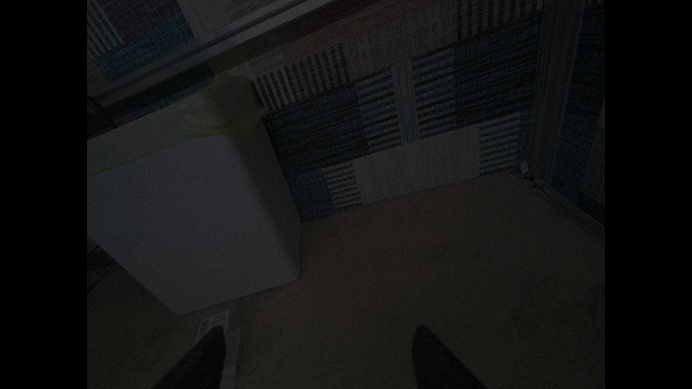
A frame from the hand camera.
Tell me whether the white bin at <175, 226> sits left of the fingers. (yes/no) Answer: Yes.
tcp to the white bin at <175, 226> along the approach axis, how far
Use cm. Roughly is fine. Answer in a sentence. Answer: The remaining forward travel before the fingers are even with the white bin at <175, 226> is 25 cm.
